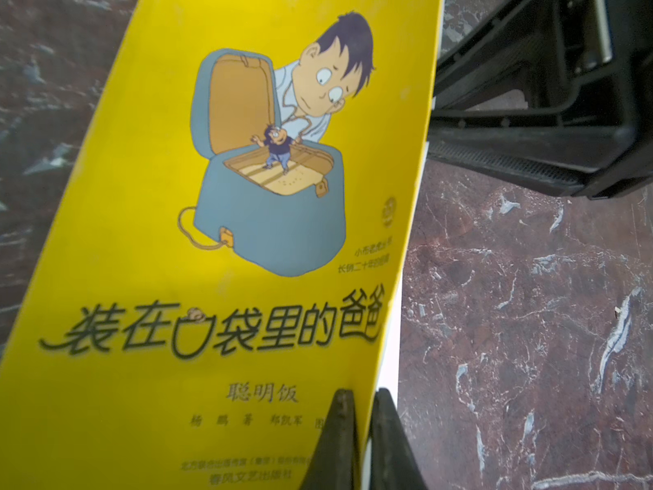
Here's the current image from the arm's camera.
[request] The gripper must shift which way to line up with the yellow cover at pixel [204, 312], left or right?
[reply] For the yellow cover at pixel [204, 312], it's left.
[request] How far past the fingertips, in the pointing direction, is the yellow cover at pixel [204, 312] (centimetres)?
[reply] Something like 2 centimetres.
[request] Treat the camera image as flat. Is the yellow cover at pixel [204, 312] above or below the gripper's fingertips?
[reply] The yellow cover at pixel [204, 312] appears above the gripper's fingertips in the camera image.
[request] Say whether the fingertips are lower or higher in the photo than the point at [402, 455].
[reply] The fingertips are higher in the photo.
